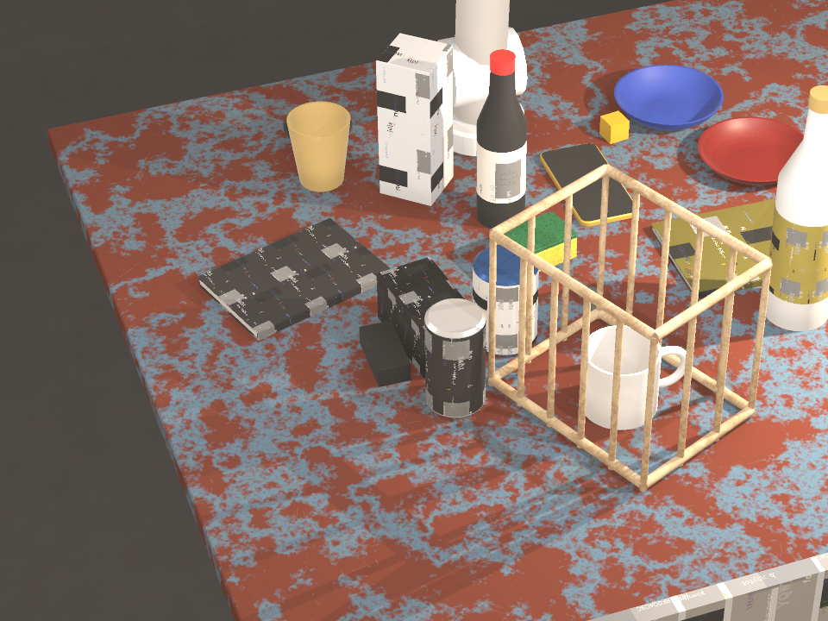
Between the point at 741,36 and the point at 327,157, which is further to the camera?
the point at 741,36

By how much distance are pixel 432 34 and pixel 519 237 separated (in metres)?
1.814

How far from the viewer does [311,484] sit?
2226 millimetres

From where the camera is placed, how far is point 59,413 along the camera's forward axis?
337.4 centimetres

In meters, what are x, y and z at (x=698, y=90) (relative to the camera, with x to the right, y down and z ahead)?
(0.376, -0.291, 2.772)

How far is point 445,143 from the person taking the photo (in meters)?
2.595

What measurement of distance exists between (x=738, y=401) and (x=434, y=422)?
1.098ft

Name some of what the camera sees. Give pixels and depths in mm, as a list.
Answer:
- box (415, 118): 2532 mm
- bottle (500, 146): 2487 mm

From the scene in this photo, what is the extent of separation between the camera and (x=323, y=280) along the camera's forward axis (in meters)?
2.475

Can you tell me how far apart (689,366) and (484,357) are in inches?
9.47

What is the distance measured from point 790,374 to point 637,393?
0.206 m

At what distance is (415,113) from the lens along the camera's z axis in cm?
252.7

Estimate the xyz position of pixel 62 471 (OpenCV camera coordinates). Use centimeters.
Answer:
(-54.8, 25.1, 327.0)

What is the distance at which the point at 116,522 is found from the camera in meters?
3.182

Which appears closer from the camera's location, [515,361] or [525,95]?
[515,361]

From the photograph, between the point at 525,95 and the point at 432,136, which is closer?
the point at 432,136

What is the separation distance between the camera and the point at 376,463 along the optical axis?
2249 mm

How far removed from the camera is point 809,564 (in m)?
1.946
